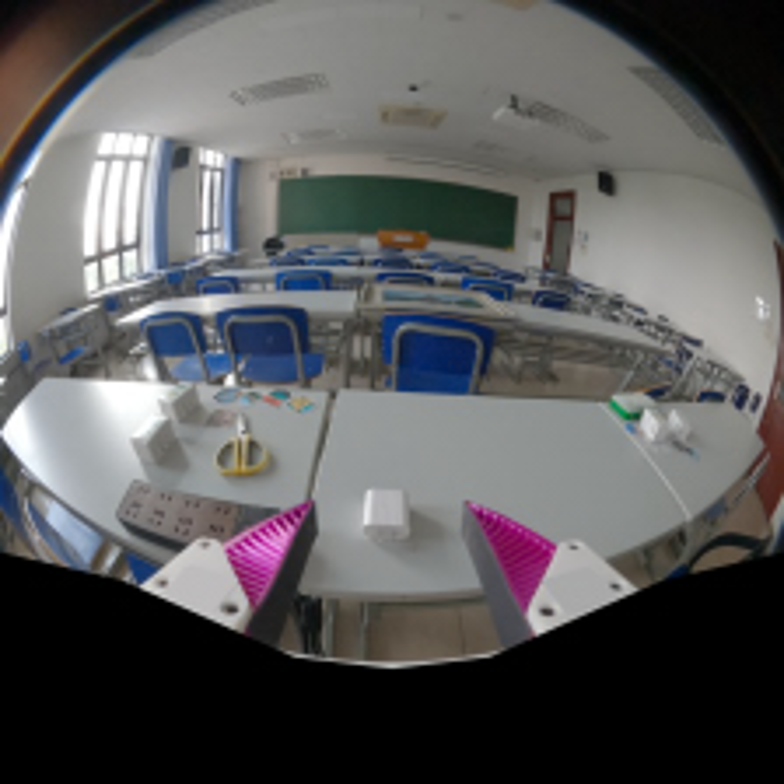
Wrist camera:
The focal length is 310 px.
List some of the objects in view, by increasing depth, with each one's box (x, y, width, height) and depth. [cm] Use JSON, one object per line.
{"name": "gray power strip", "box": [116, 480, 164, 70], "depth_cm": 24.9}
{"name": "white box", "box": [364, 490, 46, 52], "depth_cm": 30.8}
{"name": "white box", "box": [130, 416, 45, 46], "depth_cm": 35.7}
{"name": "yellow scissors", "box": [217, 413, 53, 63], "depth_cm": 39.4}
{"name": "white box", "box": [158, 385, 42, 35], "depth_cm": 44.4}
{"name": "blue chair", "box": [140, 312, 91, 70], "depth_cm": 101.7}
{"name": "blue chair", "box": [382, 315, 112, 81], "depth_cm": 104.1}
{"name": "blue chair", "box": [217, 304, 109, 84], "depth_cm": 110.0}
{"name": "blue chair", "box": [196, 276, 46, 18], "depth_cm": 171.8}
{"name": "blue chair", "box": [276, 270, 56, 20], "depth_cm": 186.3}
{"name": "blue chair", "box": [462, 276, 52, 25], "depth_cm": 187.9}
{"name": "blue chair", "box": [532, 290, 38, 22], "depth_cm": 189.1}
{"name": "black wall speaker", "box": [598, 172, 18, 24], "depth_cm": 319.7}
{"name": "brown door", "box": [542, 192, 36, 81], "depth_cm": 499.8}
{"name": "orange wooden podium", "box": [378, 231, 52, 17], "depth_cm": 508.9}
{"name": "green chalkboard", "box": [280, 175, 238, 73], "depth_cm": 575.2}

